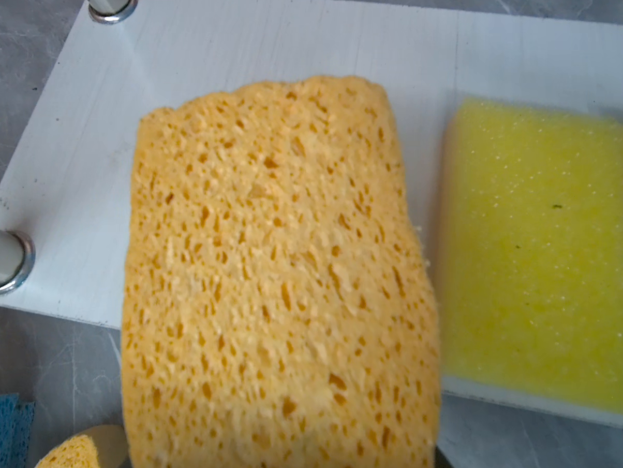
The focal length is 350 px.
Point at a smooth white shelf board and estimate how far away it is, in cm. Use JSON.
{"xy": [197, 42], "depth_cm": 20.8}
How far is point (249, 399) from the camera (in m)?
0.068
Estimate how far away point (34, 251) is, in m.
0.172
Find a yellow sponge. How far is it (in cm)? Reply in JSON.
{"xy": [535, 260], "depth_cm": 13.7}
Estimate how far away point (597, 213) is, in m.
0.142
